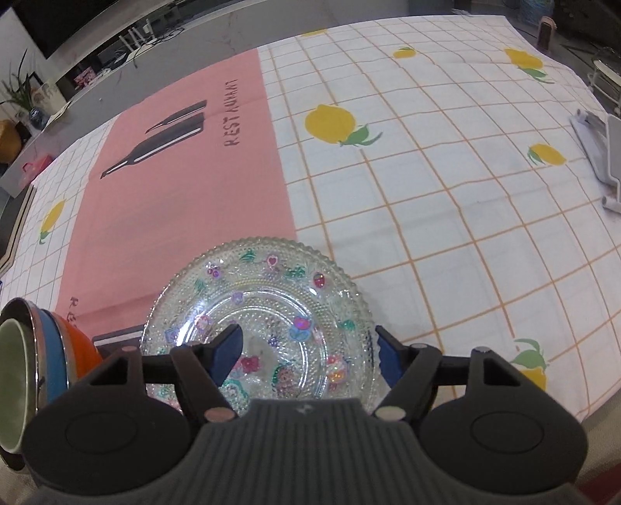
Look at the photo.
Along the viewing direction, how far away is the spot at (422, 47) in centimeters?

29.9 cm

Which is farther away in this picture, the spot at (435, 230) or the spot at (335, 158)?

the spot at (335, 158)

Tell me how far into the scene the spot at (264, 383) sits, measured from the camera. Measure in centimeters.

14.1 cm

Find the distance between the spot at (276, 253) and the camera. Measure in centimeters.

15.9 cm

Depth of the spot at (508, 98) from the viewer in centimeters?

22.7 cm

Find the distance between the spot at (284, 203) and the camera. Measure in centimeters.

22.0 cm

